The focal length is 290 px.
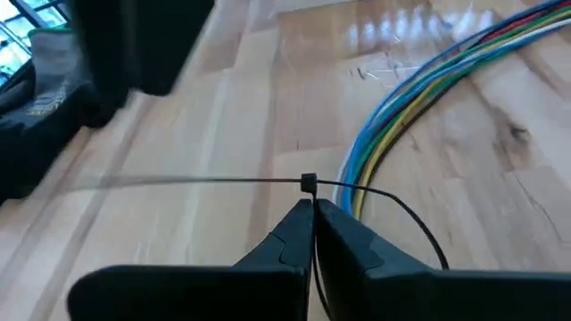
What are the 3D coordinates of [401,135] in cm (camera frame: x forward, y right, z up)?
(16.2, 6.4, 1.6)

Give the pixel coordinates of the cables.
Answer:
(393, 126)

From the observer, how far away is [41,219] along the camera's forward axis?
20.6cm

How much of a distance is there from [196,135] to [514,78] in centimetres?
20.6

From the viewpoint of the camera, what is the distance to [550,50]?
0.17 metres

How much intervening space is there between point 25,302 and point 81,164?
4.19 inches

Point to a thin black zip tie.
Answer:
(395, 199)

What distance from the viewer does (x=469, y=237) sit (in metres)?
0.12

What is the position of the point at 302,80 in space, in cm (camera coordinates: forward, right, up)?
(21.9, 1.1, 6.3)

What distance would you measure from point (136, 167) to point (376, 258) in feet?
0.65

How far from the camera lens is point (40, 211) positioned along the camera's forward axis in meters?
0.21

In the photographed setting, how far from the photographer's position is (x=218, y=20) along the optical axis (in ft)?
1.10

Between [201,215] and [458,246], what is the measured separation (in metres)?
0.13

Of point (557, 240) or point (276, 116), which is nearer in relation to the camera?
point (557, 240)

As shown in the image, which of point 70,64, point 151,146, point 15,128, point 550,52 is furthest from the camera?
point 70,64

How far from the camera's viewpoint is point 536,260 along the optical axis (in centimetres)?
11.1

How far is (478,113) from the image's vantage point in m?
0.16

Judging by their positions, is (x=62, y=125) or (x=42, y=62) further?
(x=42, y=62)

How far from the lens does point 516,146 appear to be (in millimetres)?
139
